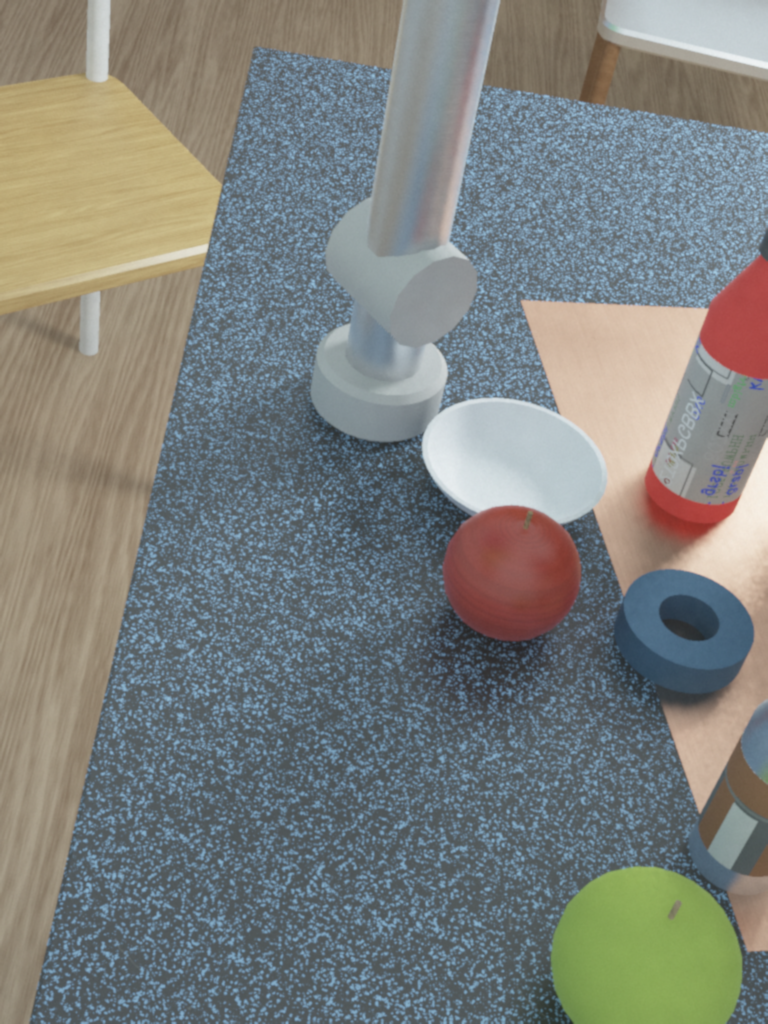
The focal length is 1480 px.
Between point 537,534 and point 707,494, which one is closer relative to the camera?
point 537,534

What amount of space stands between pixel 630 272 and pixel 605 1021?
1.930ft

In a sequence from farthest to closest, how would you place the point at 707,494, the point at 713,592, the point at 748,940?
the point at 707,494, the point at 713,592, the point at 748,940

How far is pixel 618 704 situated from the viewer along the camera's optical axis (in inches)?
28.98

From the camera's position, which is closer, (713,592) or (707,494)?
(713,592)

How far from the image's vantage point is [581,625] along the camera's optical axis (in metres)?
0.771

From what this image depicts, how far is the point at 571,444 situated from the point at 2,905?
3.326ft

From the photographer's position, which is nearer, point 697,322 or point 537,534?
point 537,534

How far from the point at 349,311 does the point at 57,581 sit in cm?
109.7

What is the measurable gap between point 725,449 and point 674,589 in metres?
0.088

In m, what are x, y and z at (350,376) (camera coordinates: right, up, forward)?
(-0.019, 0.076, 0.833)

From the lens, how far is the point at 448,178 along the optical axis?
749mm

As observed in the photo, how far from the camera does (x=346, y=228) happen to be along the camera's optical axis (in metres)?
0.800

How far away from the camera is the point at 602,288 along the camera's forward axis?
100.3 centimetres

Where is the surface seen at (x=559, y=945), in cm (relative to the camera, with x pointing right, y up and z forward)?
(6.9, -17.1, 58.5)

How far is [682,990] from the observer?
0.557 metres

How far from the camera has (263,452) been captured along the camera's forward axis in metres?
0.828

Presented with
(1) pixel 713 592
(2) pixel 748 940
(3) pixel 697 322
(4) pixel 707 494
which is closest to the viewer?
(2) pixel 748 940

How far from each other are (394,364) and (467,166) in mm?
319

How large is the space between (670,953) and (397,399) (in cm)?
36.7

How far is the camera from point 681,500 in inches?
32.94

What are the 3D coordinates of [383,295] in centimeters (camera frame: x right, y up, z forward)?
(0.0, 11.4, 78.1)

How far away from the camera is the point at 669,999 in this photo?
0.556 meters
